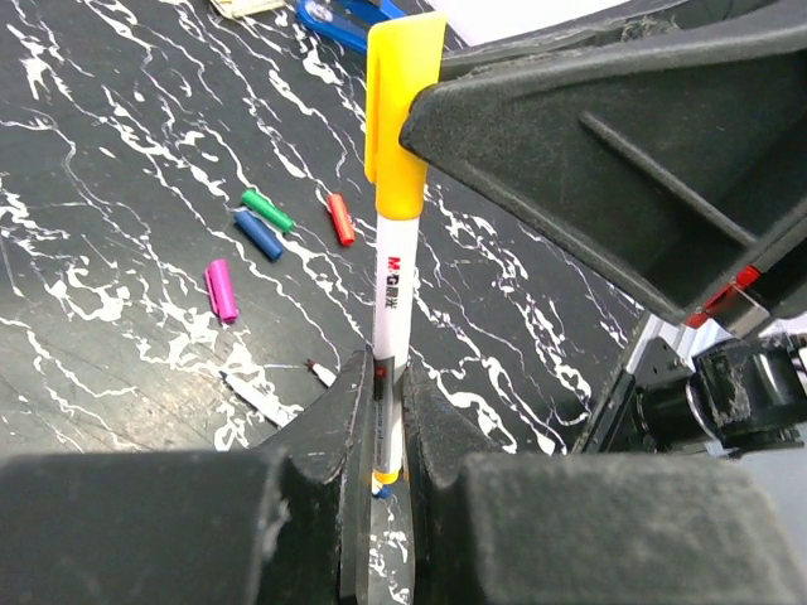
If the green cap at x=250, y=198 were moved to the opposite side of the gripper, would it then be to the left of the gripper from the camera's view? no
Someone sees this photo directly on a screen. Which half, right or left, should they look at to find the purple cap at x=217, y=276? left
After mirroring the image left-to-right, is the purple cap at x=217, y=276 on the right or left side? right
